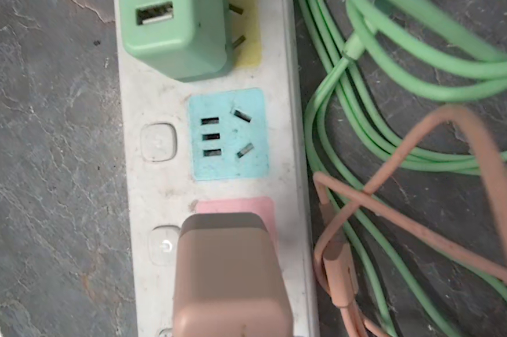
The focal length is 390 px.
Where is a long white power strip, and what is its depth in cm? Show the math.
Location: (213, 136)
Edges: (122, 105), (299, 91)
Apparent size = √((299 − 122)² + (105 − 91)²) = 178 px
Physical size ≈ 7.8 cm
Depth = focal length × physical size / apparent size = 390 × 7.8 / 178 = 17.1 cm
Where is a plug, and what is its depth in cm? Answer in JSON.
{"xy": [174, 6], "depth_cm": 11.9}
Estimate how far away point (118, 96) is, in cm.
20.8
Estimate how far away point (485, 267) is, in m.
0.163
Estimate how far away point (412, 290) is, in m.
0.173
